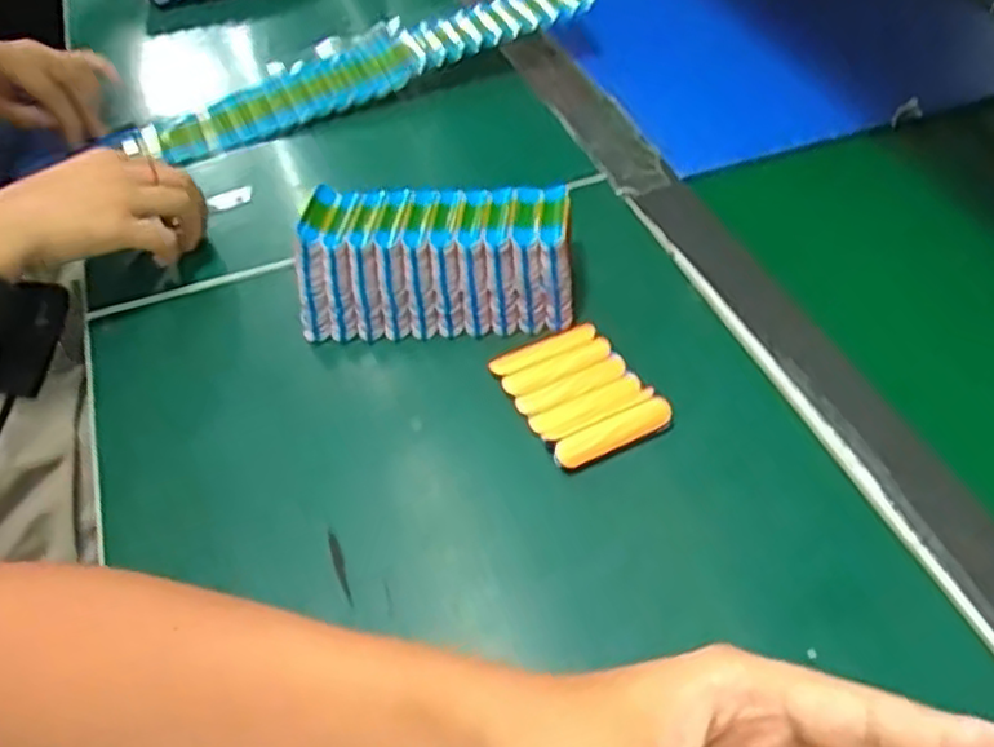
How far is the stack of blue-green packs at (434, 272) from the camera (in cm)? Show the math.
Edge pixels: (295, 264), (571, 264)
Real size: about 16.2 cm
Size in pixels = 571 - 295 = 276 px
Focal length: about 930 px
Distance from the camera = focal length * real size / size in pixels = 930 * 16.2 / 276 = 54.6 cm
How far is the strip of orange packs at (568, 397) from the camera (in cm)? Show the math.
Edge pixels: (542, 338), (619, 451)
Real size: about 7.2 cm
Size in pixels = sqrt((619 - 542)^2 + (451 - 338)^2) = 137 px
Distance from the camera = focal length * real size / size in pixels = 930 * 7.2 / 137 = 48.9 cm
